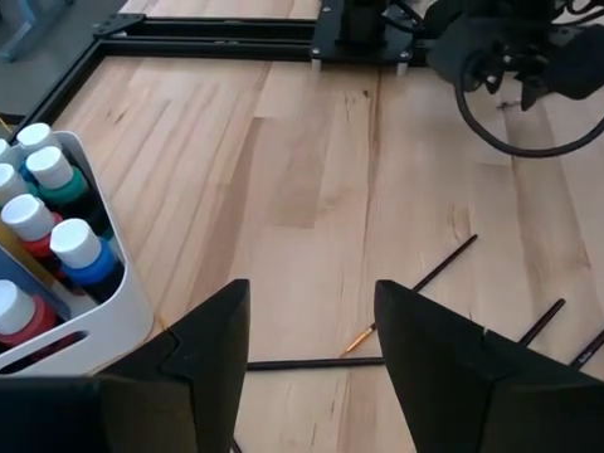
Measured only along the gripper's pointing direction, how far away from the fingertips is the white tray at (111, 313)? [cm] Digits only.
13.8

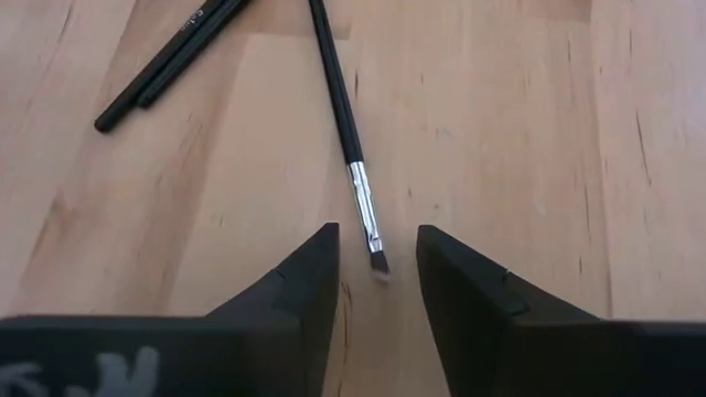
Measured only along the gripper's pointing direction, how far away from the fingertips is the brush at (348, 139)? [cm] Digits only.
2.7

